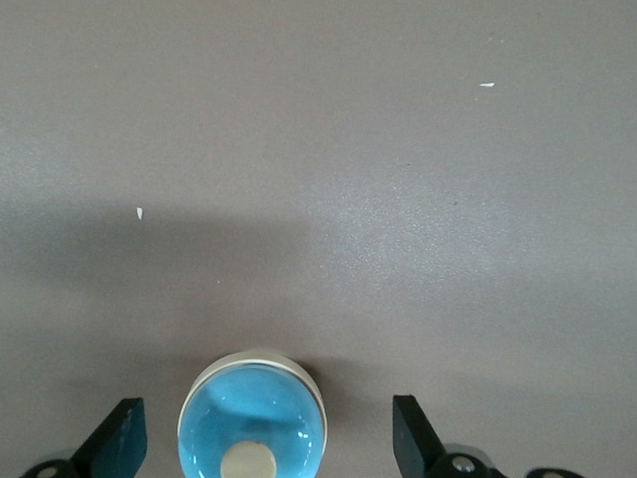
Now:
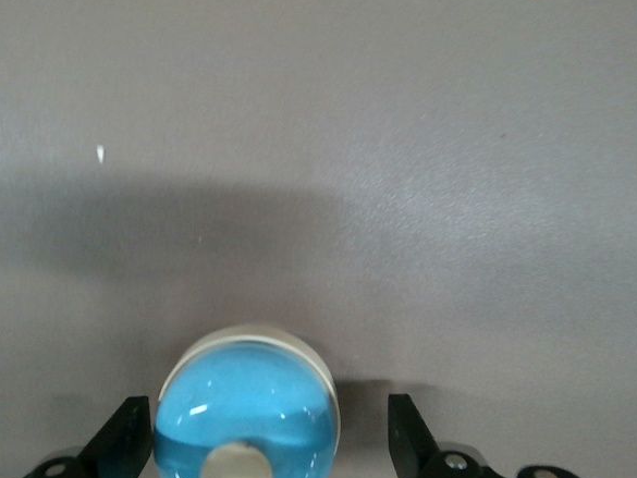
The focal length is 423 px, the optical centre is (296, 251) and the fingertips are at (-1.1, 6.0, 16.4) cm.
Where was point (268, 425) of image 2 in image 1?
[271, 427]
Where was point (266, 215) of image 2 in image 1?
[257, 242]
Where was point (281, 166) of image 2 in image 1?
[270, 201]
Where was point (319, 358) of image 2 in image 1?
[310, 377]
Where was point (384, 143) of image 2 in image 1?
[360, 188]
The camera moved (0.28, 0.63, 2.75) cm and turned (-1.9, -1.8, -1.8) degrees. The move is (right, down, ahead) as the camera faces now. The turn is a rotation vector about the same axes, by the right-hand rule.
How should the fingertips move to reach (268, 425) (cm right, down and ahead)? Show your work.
Same point in image 1: (271, 427)
Lens distortion: small
With the camera's turn undone = (271, 427) rotated by (1.9, 1.8, 1.8) degrees = (279, 410)
Parallax in y = 410 - 425 = -15 px
Pixels from centre = 410 - 251 = 159 px
Depth = (focal length * move down - pixels from centre * move ahead) / parallax = (423 * 0.63 - 159 * 2.75) / (-15) = (266.49 - 437.25) / (-15) = -170.76 / (-15) = 11.4 cm
Right of the camera = (x - centre x) * depth / focal length = (268 - 296) * 11.4 / 423 = -0.8 cm
Down from the camera = (y - centre y) * depth / focal length = (425 - 251) * 11.4 / 423 = 4.7 cm
Offset = (right, down, depth) - fingertips = (-0.8, 4.7, 11.4) - (-1.1, 6.0, 16.4) = (0.3, -1.3, -5.0) cm
Is that point where the fingertips would close? no
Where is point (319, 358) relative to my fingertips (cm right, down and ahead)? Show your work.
Same point in image 1: (310, 377)
Lens distortion: small
With the camera's turn undone = (310, 377) rotated by (1.9, 1.8, 1.8) degrees = (319, 363)
Parallax in y = 363 - 358 = 5 px, too small to triangulate
Depth by eye: about 15.1 cm
Right of the camera = (x - centre x) * depth / focal length = (319 - 296) * 15.1 / 423 = 0.8 cm
Down from the camera = (y - centre y) * depth / focal length = (358 - 251) * 15.1 / 423 = 3.8 cm
Offset = (right, down, depth) - fingertips = (0.8, 3.8, 15.1) - (-1.1, 6.0, 16.4) = (1.9, -2.2, -1.3) cm
Is that point where the fingertips would close? no
